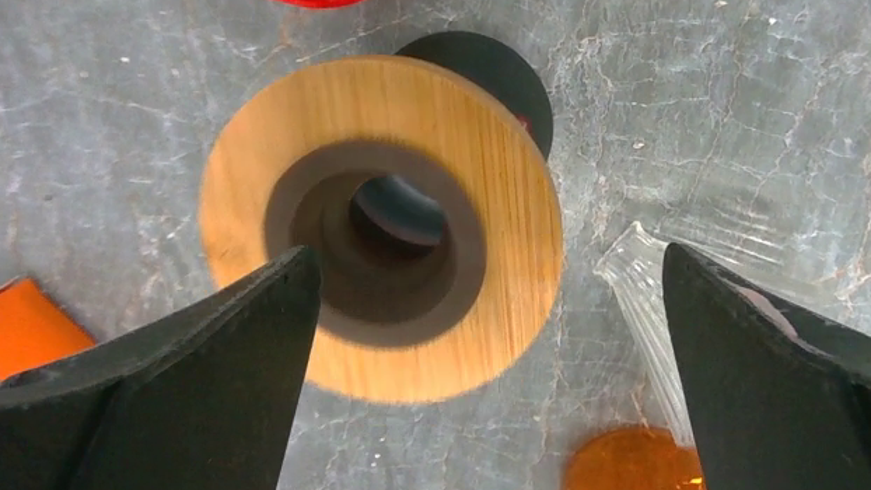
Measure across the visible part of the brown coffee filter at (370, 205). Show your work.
Physical size ≈ 9.8 cm
Edges: (261, 91), (515, 357)
Apparent size = sqrt((515 - 261)^2 + (357 - 91)^2) = 368 px
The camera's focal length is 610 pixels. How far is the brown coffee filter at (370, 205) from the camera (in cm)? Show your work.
Distance from the camera = focal length * physical size / apparent size = 610 * 9.8 / 368 = 16.2 cm
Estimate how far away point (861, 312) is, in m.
0.306
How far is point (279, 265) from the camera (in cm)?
12.6
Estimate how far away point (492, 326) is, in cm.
16.5
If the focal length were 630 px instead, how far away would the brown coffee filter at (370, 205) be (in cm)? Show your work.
Distance from the camera = focal length * physical size / apparent size = 630 * 9.8 / 368 = 16.8 cm
